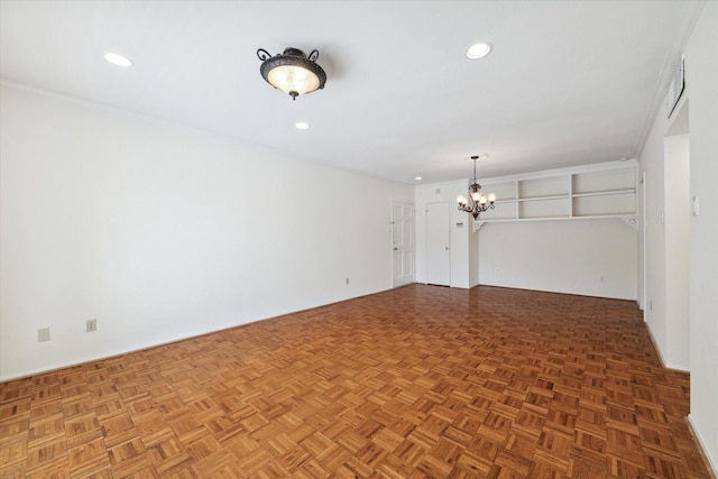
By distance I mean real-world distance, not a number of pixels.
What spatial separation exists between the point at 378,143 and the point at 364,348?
259 cm

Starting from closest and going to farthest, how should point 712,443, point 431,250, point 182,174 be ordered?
point 712,443, point 182,174, point 431,250

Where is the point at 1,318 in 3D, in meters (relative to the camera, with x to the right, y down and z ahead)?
(-2.95, 0.65, 2.35)

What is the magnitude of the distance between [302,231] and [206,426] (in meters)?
3.09

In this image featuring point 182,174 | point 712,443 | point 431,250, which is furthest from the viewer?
point 431,250

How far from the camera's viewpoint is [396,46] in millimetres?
1869

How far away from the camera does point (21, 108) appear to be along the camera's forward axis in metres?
2.43

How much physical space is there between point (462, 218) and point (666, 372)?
4245mm

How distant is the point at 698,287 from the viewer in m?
1.58

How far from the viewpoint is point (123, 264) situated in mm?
2916

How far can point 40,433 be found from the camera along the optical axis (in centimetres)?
176

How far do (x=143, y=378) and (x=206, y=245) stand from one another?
5.12 ft

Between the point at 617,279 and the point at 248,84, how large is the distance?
6.56 m

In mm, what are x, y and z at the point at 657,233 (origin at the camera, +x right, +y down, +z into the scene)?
(3116, -58, 2963)

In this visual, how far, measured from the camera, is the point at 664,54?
6.39 ft

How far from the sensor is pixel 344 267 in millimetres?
5359

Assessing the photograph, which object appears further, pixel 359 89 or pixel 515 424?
pixel 359 89

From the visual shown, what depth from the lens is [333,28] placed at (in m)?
1.71

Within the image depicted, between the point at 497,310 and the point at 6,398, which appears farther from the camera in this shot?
the point at 497,310

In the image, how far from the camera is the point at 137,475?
144 centimetres

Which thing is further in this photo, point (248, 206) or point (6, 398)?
point (248, 206)

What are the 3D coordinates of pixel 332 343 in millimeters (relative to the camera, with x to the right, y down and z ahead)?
(-296, 1171, 3191)

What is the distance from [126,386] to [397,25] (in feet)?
10.8
